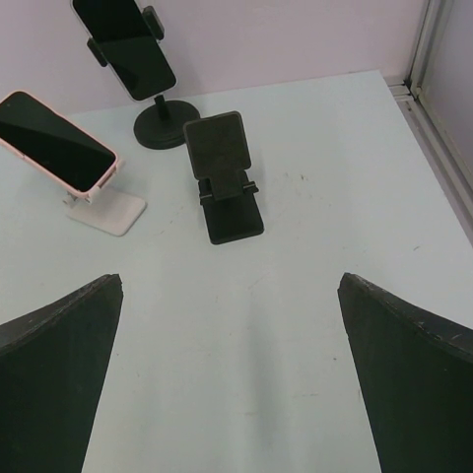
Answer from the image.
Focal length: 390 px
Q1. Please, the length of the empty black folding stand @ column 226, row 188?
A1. 15.0 cm

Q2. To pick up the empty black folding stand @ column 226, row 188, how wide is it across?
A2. 5.8 cm

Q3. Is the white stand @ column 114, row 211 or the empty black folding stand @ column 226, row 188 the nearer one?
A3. the empty black folding stand

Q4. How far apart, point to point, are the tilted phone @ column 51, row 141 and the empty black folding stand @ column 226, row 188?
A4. 21.6 cm

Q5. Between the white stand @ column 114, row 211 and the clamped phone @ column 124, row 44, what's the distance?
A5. 21.4 cm

